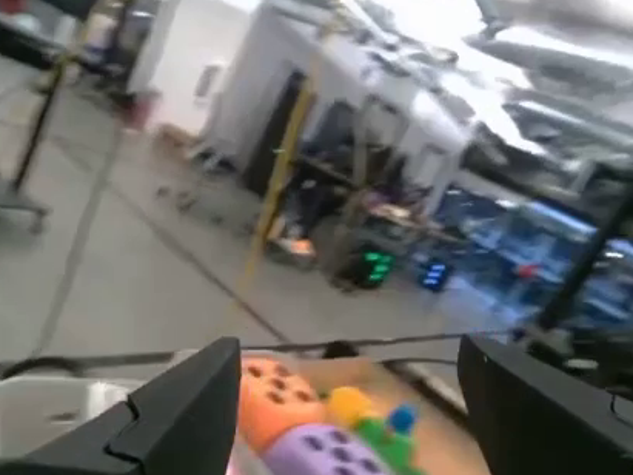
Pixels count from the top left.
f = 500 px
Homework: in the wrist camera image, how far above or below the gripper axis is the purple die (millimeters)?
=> down: 189 mm
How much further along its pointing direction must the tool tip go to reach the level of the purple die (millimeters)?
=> about 181 mm
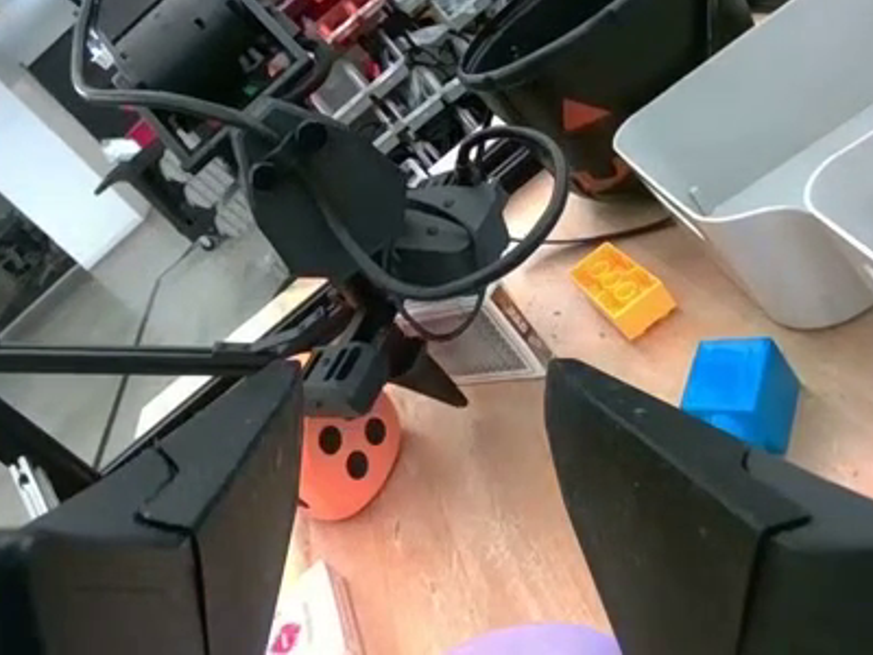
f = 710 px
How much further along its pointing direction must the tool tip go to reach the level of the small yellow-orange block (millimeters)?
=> about 268 mm
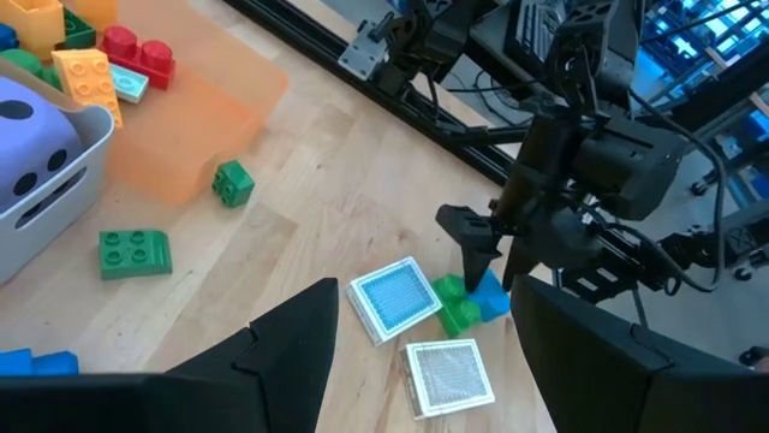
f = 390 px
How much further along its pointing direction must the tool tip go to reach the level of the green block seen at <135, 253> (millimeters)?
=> about 167 mm
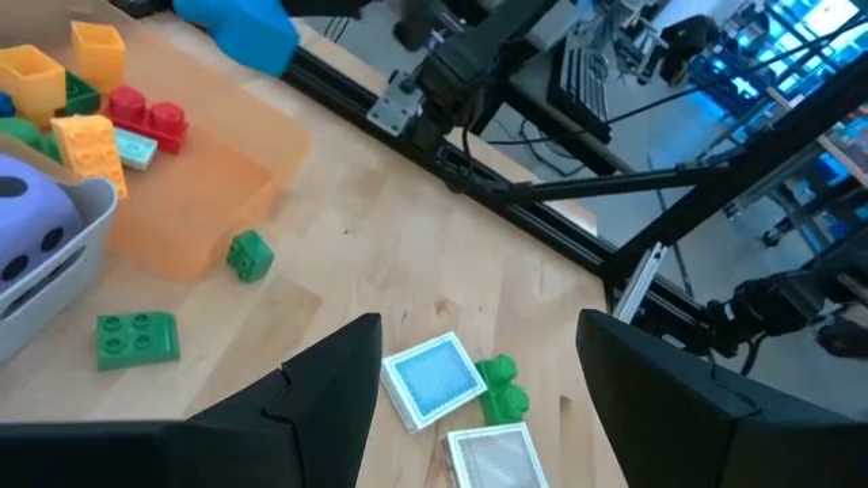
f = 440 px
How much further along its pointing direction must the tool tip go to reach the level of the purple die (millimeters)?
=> about 144 mm
